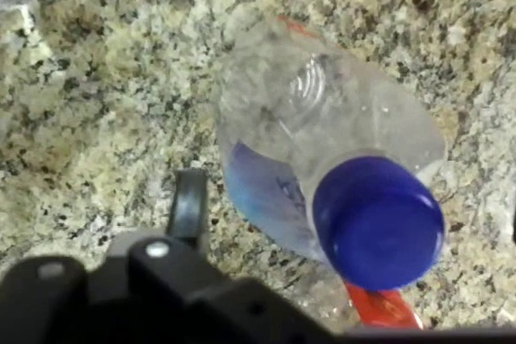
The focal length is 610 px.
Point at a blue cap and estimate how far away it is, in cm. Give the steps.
Location: (378, 215)
Endpoints: (338, 164), (415, 279)
Span in the image = √((415 - 338)² + (279 - 164)²) = 138 px
Real span ≈ 3.4 cm
Distance = focal length · real span / span in the image = 610 · 3.4 / 138 = 15.0 cm
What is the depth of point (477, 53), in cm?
32.4
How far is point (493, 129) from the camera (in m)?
0.338
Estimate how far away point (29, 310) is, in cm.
9.8
